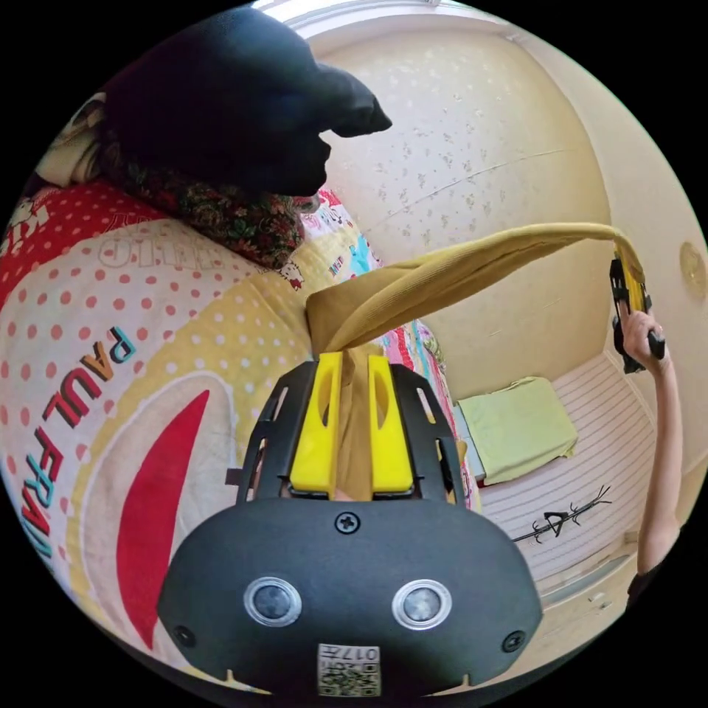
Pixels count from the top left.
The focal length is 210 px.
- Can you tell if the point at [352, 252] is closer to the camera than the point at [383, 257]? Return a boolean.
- True
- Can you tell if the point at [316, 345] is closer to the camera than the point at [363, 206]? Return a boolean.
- True
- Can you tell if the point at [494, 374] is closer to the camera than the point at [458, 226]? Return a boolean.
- False
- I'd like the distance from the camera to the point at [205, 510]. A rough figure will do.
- 0.1 m.
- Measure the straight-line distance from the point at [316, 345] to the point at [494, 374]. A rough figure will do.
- 2.7 m.
